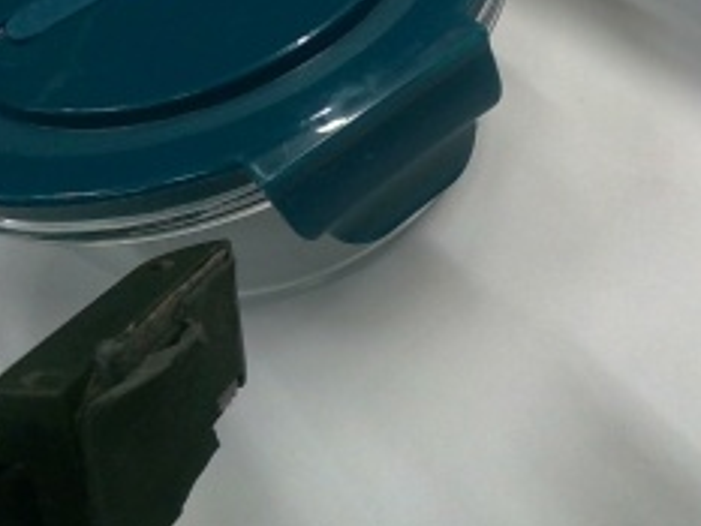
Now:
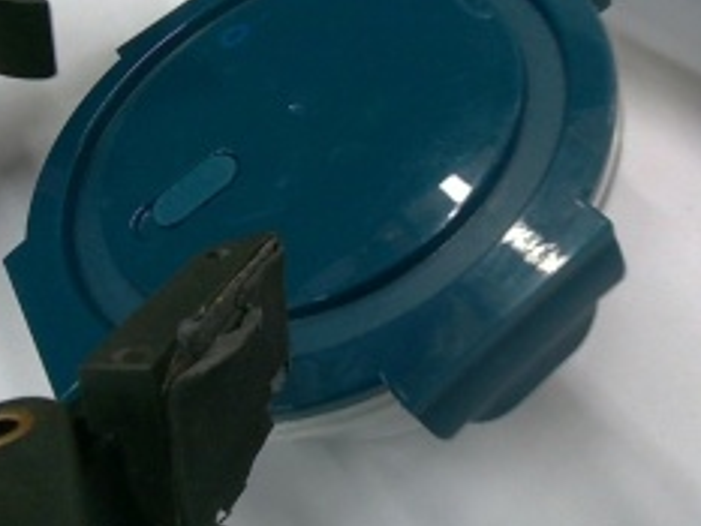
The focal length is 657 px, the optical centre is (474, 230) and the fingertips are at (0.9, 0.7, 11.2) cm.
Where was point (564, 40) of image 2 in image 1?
out of view
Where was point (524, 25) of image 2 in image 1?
out of view
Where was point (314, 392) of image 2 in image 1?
[158, 172]
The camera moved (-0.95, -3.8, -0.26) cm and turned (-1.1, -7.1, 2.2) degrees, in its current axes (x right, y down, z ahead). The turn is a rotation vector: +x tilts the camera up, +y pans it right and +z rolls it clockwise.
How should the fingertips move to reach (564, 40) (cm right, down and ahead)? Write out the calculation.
Same point in image 1: out of view, so can't triangulate
Estimated depth ≈ 14.3 cm
Right of the camera = (x − centre x) × depth ÷ focal length = (564 − 474) × 14.3 ÷ 657 = 2.0 cm
Down from the camera = (y − centre y) × depth ÷ focal length = (40 − 230) × 14.3 ÷ 657 = -4.1 cm
Offset = (right, down, depth) − fingertips = (2.0, -4.1, 14.3) − (0.9, 0.7, 11.2) = (1.1, -4.8, 3.1) cm
Would closing now pinch that exact spot? no
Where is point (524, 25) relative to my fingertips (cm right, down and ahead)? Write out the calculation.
Same point in image 1: out of view, so can't triangulate
Estimated depth ≈ 15.0 cm
Right of the camera = (x − centre x) × depth ÷ focal length = (524 − 474) × 15.0 ÷ 657 = 1.1 cm
Down from the camera = (y − centre y) × depth ÷ focal length = (25 − 230) × 15.0 ÷ 657 = -4.7 cm
Offset = (right, down, depth) − fingertips = (1.1, -4.7, 15.0) − (0.9, 0.7, 11.2) = (0.2, -5.4, 3.8) cm
Would closing now pinch that exact spot? no
